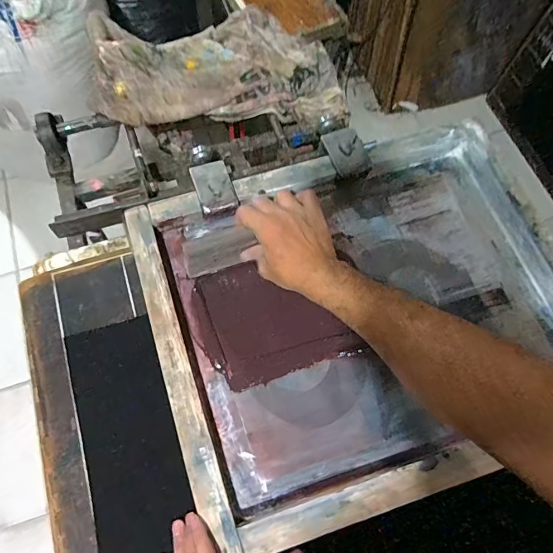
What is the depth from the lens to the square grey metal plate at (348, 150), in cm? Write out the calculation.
Edges: (335, 130), (358, 176)
Real span across the view ≈ 7.6 cm
Span in pixels = sqrt((358 - 335)^2 + (176 - 130)^2) = 51 px
Focal length ≈ 410 px
Depth = focal length * real span / span in pixels = 410 * 7.6 / 51 = 61.1 cm
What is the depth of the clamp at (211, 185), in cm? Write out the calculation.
Edges: (206, 163), (223, 216)
Real span across the view ≈ 8.1 cm
Span in pixels = sqrt((223 - 206)^2 + (216 - 163)^2) = 56 px
Depth = focal length * real span / span in pixels = 410 * 8.1 / 56 = 59.3 cm
